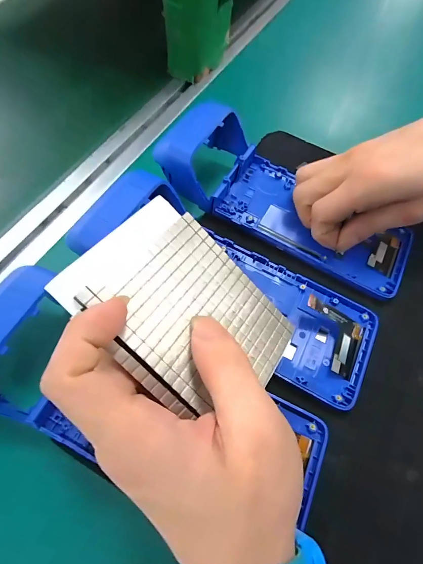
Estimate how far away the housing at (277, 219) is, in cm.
27.7
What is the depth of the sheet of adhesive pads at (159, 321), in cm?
17.1
